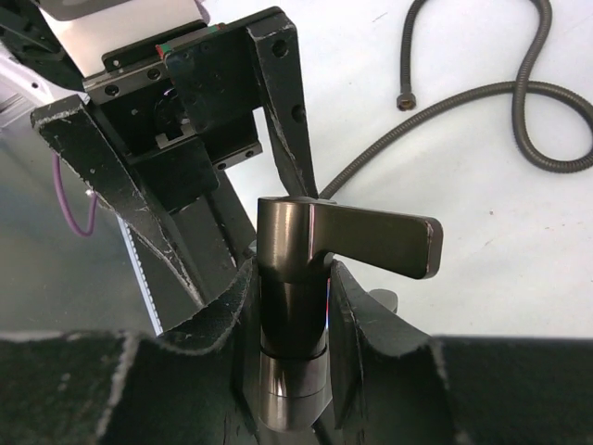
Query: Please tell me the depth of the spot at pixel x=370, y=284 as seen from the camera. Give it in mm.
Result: 409 mm
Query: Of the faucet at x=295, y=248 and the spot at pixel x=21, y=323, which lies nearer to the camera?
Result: the faucet at x=295, y=248
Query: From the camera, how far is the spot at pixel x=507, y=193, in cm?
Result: 41.0 cm
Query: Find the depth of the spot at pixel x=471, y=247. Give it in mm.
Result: 398 mm
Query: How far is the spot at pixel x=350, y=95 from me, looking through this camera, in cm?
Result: 50.2 cm
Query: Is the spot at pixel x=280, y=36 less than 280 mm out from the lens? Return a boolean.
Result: true
